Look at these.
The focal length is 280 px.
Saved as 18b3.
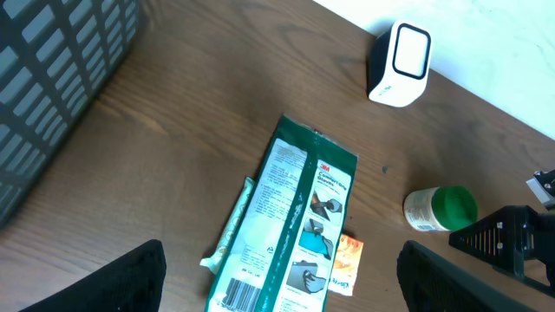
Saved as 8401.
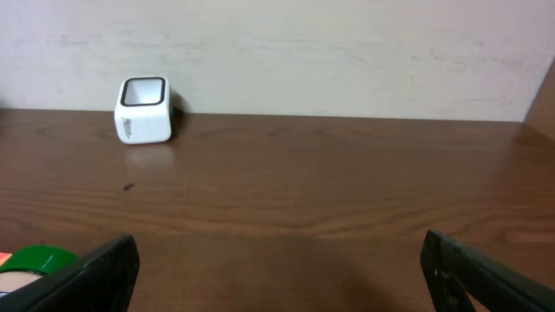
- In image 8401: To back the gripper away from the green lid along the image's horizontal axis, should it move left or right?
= right
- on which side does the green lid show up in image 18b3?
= right
